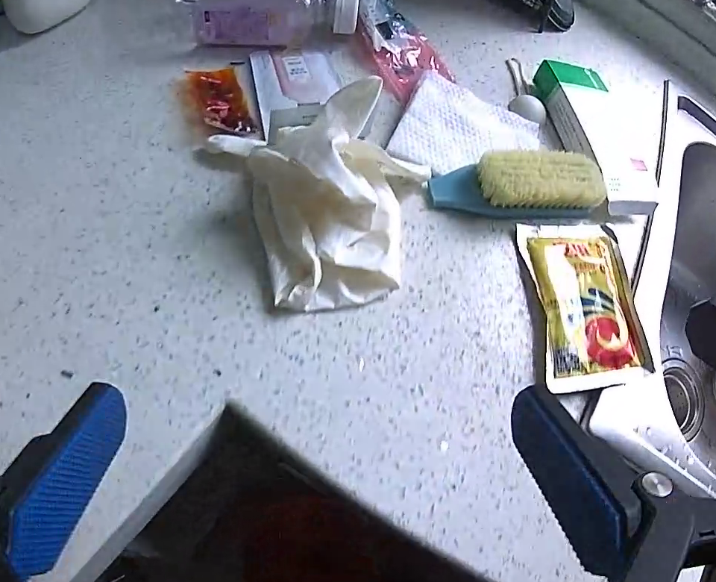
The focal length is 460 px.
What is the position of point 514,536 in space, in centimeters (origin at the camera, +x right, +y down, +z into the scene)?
(7.7, 11.8, 18.6)

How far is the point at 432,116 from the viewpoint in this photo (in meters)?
0.273

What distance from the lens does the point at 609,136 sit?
10.78 inches

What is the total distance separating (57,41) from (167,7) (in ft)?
0.342

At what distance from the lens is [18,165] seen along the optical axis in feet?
0.754

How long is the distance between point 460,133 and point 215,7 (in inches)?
7.46

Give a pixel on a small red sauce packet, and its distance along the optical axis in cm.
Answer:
(219, 102), 25.9 cm

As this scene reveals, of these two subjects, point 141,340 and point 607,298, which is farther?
point 607,298

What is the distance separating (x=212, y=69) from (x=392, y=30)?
136 mm

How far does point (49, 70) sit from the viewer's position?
26.9 centimetres

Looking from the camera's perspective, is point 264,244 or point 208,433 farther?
point 264,244

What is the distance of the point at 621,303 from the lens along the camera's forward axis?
0.768 feet

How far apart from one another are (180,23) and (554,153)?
11.96 inches

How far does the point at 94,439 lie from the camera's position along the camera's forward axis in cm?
8.8

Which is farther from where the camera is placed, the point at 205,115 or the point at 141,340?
the point at 205,115

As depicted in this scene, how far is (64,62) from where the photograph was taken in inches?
10.79

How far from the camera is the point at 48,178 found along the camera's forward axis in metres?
0.229

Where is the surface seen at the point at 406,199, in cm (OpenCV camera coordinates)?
(2.8, -5.2, 25.5)
